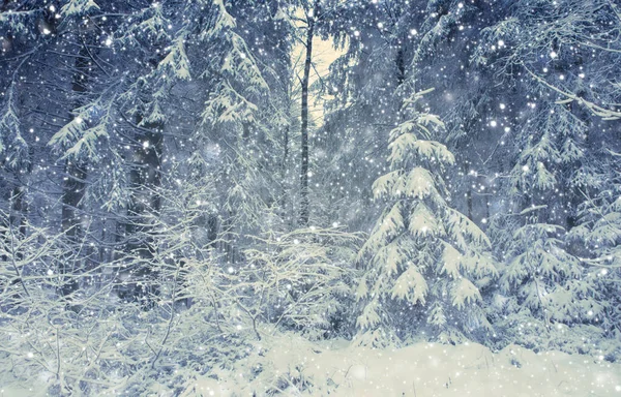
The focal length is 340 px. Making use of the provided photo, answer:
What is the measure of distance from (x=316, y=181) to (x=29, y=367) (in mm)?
10350

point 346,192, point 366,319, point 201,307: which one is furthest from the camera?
point 346,192

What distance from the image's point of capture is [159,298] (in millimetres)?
5781

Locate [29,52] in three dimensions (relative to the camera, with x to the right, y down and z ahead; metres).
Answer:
(-6.86, -3.58, 8.32)

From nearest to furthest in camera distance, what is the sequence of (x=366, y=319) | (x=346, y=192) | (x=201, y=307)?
(x=201, y=307) → (x=366, y=319) → (x=346, y=192)

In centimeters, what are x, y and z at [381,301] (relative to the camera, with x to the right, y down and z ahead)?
(154, 224, 742)

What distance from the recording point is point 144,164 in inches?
344

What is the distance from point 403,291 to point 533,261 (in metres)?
3.41

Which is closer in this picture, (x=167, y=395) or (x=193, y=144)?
(x=167, y=395)

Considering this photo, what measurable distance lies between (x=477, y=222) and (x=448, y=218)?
8879mm

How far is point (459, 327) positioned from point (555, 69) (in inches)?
268

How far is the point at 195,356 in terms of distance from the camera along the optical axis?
578 cm

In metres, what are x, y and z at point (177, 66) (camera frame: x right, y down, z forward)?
(-3.07, -3.05, 7.87)

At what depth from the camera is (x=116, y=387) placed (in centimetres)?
463

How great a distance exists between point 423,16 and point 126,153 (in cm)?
1020

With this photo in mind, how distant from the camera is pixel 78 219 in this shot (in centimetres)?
882

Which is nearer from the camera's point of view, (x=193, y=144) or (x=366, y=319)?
(x=366, y=319)

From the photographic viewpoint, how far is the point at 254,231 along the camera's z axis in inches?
443

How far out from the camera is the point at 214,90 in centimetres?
901

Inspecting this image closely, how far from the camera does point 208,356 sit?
5.67 m

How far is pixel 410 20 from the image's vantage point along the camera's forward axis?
31.9 ft

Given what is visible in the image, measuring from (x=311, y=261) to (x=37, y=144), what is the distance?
7720mm

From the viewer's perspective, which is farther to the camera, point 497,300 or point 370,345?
point 497,300
